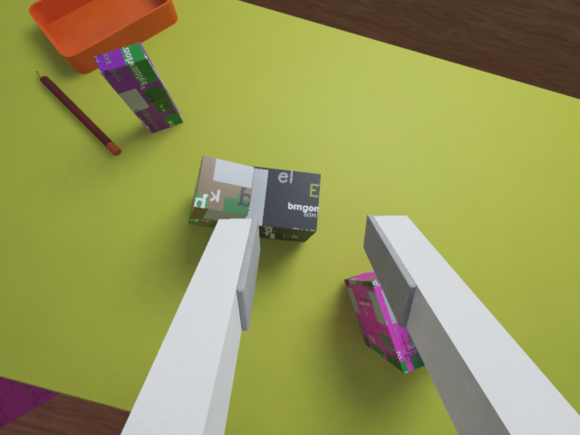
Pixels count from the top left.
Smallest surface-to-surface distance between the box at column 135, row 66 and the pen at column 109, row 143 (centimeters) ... 3.9 cm
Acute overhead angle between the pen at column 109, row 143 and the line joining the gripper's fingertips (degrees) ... 45 deg
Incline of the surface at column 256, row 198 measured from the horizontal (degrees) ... 0 deg
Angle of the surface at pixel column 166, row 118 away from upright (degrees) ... 0 deg
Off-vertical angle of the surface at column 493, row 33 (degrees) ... 0 deg
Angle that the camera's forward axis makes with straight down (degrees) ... 12 deg
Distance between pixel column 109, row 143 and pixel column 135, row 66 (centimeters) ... 11.7 cm
